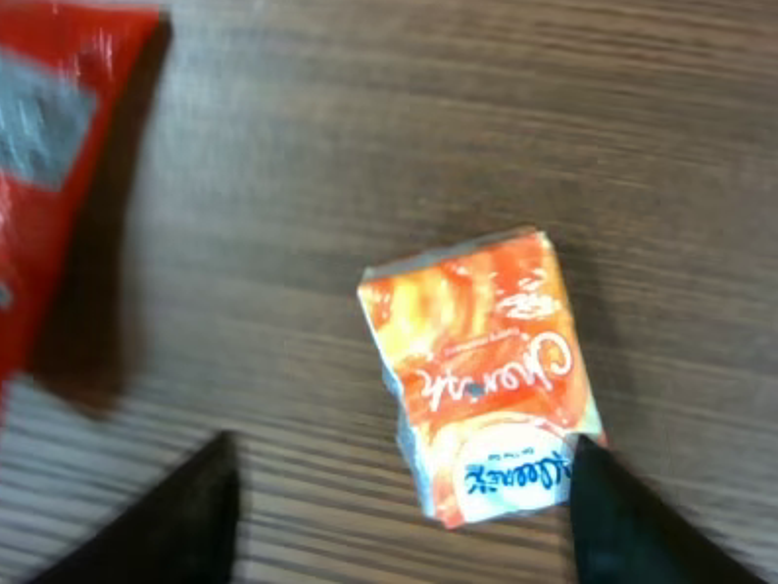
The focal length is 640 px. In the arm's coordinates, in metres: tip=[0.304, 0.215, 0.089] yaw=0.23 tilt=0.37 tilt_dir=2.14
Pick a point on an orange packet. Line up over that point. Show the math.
Orange packet: pixel (463, 302)
Where the gripper would land: (436, 352)
Error right in the picture ≈ 0.006 m
Error up in the picture ≈ 0.013 m
Picture right, in the arm's axes = (cos(yaw), sin(yaw)) = (cos(0.23), sin(0.23)) = (0.974, 0.228)
Picture up, in the arm's axes = (-sin(yaw), cos(yaw)) = (-0.228, 0.974)
Move = error right · picture right + error up · picture up = 0.006 · (0.974, 0.228) + 0.013 · (-0.228, 0.974) = (0.003, 0.014) m
Target = tip + move = (0.304, 0.215) + (0.003, 0.014) = (0.307, 0.229) m
Distance to move = √(0.003² + 0.014²) = 0.014 m
Lined up to begin with (within 0.02 m)? 0.014 < 0.02, so yes
